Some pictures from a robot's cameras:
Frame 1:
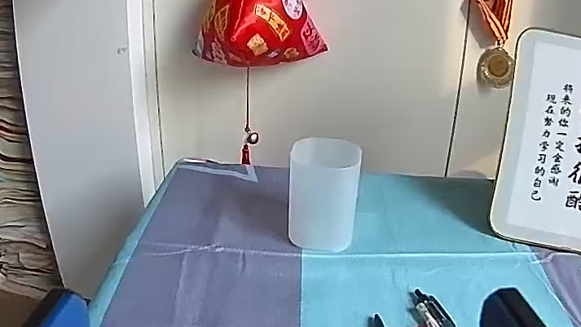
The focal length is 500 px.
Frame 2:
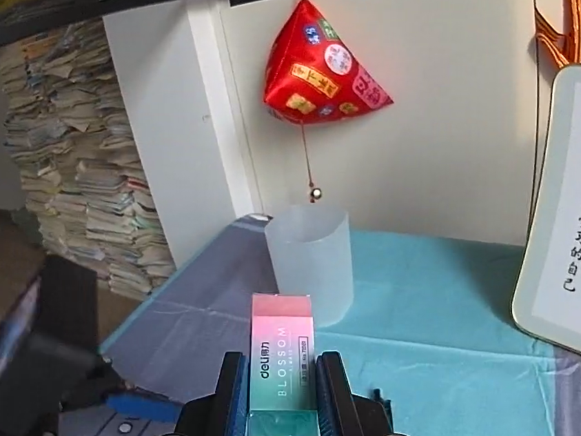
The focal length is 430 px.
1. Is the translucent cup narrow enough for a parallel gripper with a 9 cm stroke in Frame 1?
Yes.
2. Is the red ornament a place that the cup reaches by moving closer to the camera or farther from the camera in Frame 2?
Farther.
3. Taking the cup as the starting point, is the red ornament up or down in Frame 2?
Up.
